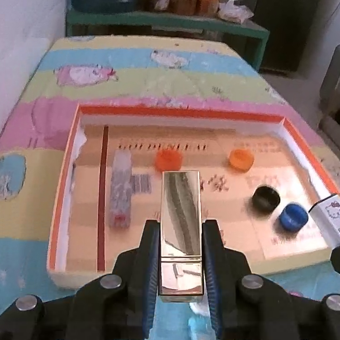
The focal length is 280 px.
<question>What depth does the camera see the black cap at 266,197 at? Use centimetres.</question>
<answer>roughly 28.4 cm</answer>
<question>From where this photo was taken, how far away is the shiny gold box at 180,215? Use centimetres.</question>
<answer>roughly 11.9 cm</answer>
<question>Work out how far the spot at pixel 273,232 is from the camera's viewpoint. Use centimetres.</question>
<answer>roughly 26.6 cm</answer>
<question>For this image, determine the depth of the spot at pixel 286,28. Use centimetres.</question>
<answer>roughly 188.7 cm</answer>
<question>Is the spot at pixel 175,330 nearer the camera than the orange-rimmed tray at 185,113 is? Yes or no?</question>
<answer>yes</answer>
